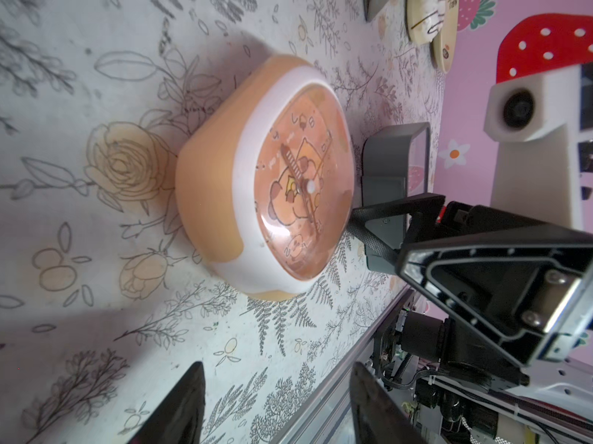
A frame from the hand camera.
What's the remaining forward stroke to the alarm clock?
2.6 cm
In the left-right direction, how far is the alarm clock from the fingers?
left 0.5 cm
